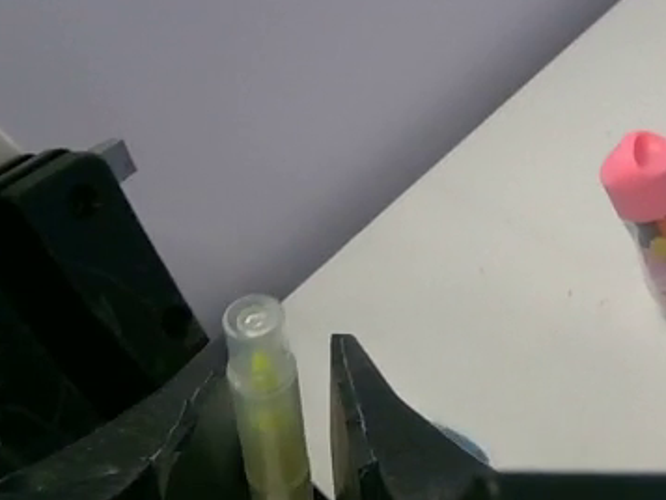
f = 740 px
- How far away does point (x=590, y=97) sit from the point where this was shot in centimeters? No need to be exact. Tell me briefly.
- From the viewpoint of this photo, point (x=590, y=97) is 70 cm away.
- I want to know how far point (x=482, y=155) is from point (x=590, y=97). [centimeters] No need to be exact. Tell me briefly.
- The distance of point (x=482, y=155) from point (x=590, y=97) is about 11 cm.
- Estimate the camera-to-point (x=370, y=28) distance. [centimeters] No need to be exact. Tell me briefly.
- The estimated depth of point (x=370, y=28) from the camera is 74 cm.
